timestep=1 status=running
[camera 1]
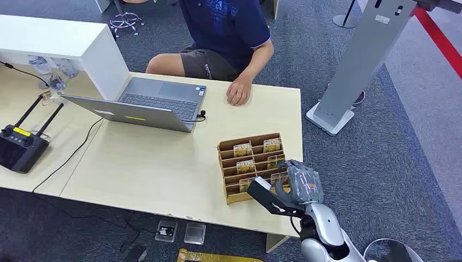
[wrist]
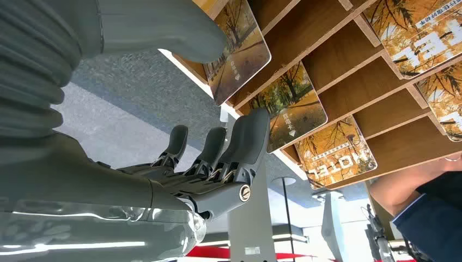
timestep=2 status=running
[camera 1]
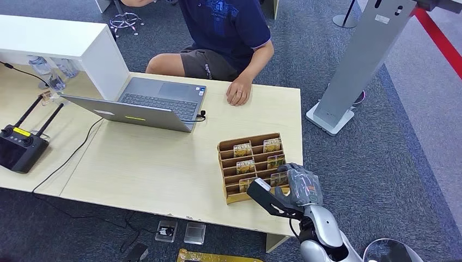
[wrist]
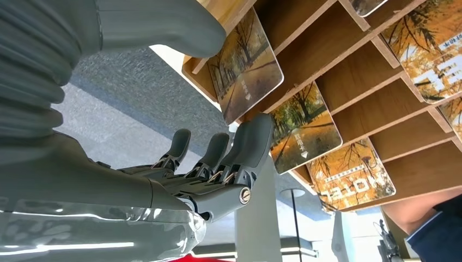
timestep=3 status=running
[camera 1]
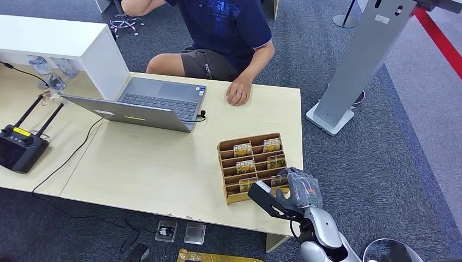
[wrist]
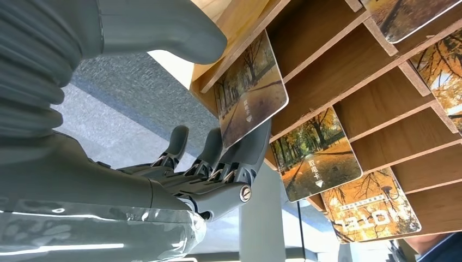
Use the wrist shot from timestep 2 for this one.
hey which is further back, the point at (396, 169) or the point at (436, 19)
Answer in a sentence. I think the point at (396, 169).
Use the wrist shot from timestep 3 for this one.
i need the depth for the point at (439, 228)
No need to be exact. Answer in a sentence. It's roughly 14 centimeters from the lens.
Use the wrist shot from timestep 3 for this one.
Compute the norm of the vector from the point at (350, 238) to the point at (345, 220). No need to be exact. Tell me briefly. About 1 centimeter.
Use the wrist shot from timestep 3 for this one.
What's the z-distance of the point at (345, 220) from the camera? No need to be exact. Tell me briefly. 16 centimeters or so.
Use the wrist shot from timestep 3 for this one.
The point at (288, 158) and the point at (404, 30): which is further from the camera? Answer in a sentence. The farther one is the point at (288, 158).
